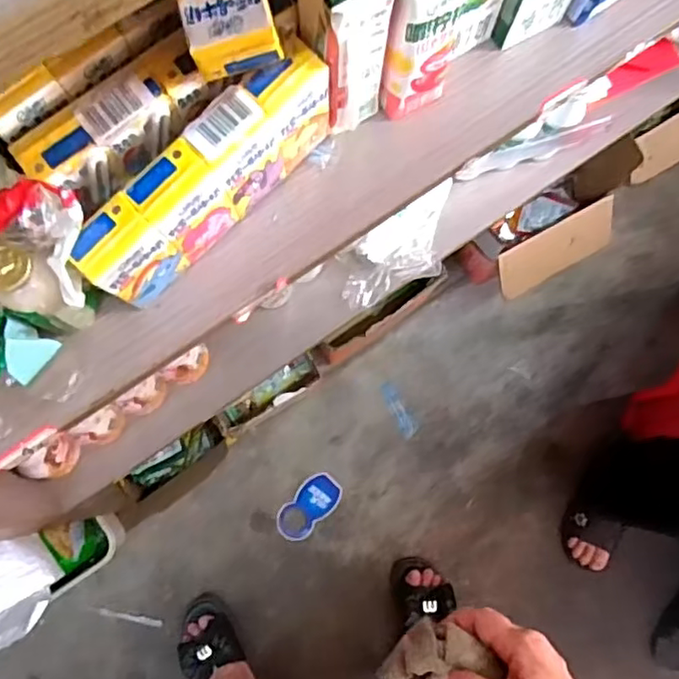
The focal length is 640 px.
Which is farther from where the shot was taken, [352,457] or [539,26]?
[352,457]

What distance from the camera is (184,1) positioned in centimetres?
36.4

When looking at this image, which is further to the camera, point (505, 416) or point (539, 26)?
point (505, 416)

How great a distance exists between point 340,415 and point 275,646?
414mm

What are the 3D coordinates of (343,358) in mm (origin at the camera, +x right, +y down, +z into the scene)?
(8, 36, 1141)

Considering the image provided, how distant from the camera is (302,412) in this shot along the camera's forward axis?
1.14 metres

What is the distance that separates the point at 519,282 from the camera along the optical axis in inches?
39.69

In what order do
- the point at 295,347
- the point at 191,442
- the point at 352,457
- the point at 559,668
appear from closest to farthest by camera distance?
the point at 559,668
the point at 295,347
the point at 191,442
the point at 352,457

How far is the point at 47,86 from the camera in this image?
15.49 inches

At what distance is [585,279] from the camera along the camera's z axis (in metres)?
1.20

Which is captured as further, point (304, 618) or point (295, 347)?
point (304, 618)

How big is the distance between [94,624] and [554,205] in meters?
1.05

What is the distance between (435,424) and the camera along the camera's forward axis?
1.16m

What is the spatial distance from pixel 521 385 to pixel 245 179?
87.2cm

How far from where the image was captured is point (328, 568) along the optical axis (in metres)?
1.10

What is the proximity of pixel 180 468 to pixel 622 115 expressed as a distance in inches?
31.64

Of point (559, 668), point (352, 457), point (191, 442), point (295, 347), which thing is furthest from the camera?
point (352, 457)

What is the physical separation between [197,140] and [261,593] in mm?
897

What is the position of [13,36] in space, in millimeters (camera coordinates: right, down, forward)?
(-76, -70, 156)

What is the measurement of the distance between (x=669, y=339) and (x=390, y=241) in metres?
0.79

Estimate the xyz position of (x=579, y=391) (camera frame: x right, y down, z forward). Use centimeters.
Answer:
(45.8, 10.1, 120.4)

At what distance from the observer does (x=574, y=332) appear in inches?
47.05

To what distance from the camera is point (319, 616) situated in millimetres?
1086
